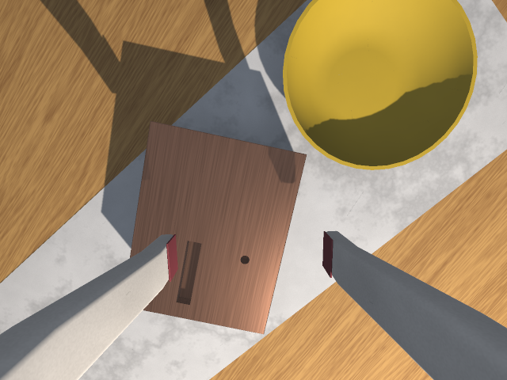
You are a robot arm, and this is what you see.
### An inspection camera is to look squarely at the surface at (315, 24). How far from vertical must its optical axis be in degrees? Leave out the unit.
51

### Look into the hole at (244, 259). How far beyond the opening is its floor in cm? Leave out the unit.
1

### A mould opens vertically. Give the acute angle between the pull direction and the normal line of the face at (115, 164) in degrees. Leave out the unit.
0

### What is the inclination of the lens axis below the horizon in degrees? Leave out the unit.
82

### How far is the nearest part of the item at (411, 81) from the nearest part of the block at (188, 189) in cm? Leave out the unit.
1

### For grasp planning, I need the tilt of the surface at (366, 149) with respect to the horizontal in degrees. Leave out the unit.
43

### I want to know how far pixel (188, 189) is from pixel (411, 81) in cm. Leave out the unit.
21

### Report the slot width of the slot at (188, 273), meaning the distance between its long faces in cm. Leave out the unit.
1

